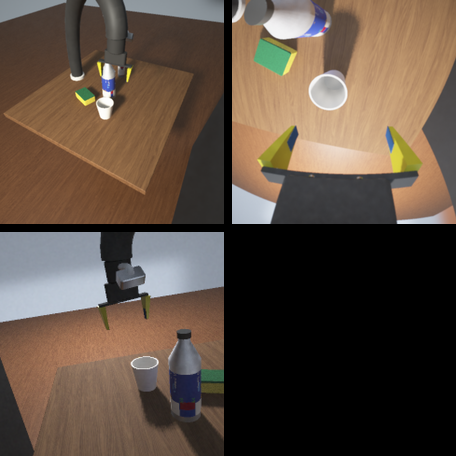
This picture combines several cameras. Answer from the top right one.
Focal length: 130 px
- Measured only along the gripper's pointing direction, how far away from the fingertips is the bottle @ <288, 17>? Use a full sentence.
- The forward offset of the bottle @ <288, 17> from the gripper's fingertips along the gripper's axis is 0.036 metres.
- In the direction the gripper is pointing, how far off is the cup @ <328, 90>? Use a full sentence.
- Only counting the approach direction, the cup @ <328, 90> is forward of the fingertip plane by 0.203 metres.
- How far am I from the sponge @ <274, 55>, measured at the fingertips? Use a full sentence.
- Right now, the sponge @ <274, 55> is 0.258 metres from the gripper tips.
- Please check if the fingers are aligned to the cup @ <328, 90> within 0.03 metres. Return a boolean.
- False
